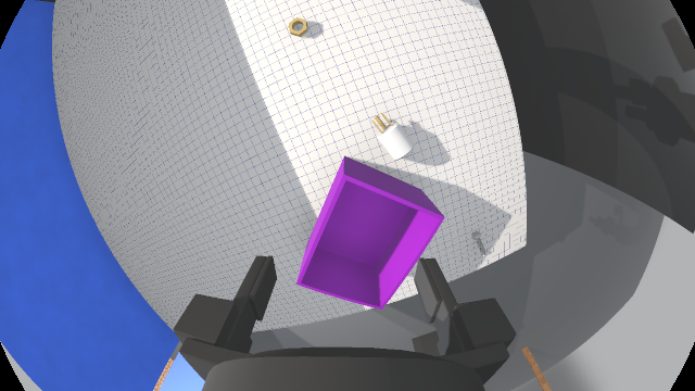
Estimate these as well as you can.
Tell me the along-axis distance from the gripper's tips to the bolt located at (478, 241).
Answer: about 17.6 cm
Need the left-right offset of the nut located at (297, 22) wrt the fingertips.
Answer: left 5.5 cm
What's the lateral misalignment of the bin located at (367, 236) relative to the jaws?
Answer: right 2.7 cm
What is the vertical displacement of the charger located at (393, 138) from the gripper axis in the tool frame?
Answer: up 3.5 cm
